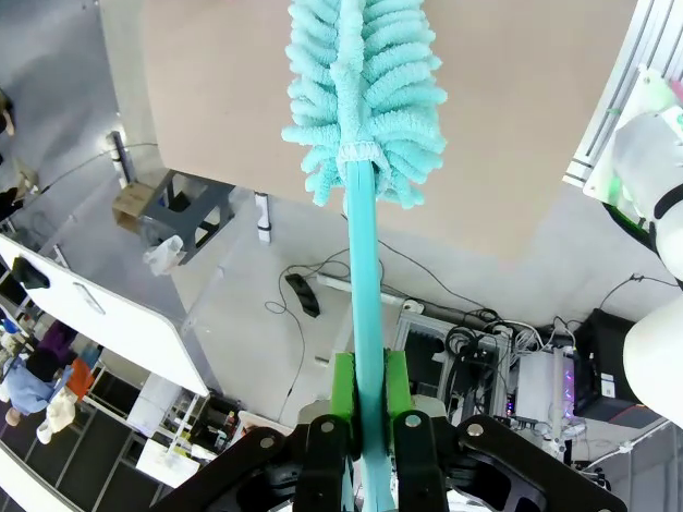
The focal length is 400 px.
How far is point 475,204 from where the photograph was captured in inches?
19.99

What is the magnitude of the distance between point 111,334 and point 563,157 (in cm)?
169.5

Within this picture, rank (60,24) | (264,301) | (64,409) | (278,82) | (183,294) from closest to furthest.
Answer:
(278,82) < (60,24) < (264,301) < (183,294) < (64,409)

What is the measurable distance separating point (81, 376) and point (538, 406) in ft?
16.052

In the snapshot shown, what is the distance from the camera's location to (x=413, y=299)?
2.048 m

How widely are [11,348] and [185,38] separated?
4.351 meters

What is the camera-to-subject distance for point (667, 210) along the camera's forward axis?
0.343 metres

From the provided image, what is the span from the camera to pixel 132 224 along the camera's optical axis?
206.4 cm

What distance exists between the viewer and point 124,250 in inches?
107.68

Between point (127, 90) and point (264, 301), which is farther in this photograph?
point (264, 301)

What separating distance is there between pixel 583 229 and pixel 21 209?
4.471 m

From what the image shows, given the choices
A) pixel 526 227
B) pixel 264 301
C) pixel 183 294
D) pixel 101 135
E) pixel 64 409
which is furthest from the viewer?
pixel 64 409

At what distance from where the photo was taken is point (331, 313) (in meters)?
2.377

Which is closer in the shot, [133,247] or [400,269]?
[400,269]

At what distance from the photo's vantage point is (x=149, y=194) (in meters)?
2.055

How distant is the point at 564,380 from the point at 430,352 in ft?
2.404

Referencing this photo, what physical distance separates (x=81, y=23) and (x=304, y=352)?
259.3cm

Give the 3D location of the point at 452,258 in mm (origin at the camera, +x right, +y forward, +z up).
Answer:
(511, 1773, -12)

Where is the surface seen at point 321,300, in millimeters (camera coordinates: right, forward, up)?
(-115, 2315, -259)

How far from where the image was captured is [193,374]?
4.605 ft

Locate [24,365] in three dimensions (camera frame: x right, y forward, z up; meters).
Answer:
(-3.296, 3.042, -1.118)

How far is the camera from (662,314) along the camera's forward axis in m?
0.295

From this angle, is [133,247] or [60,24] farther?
[133,247]
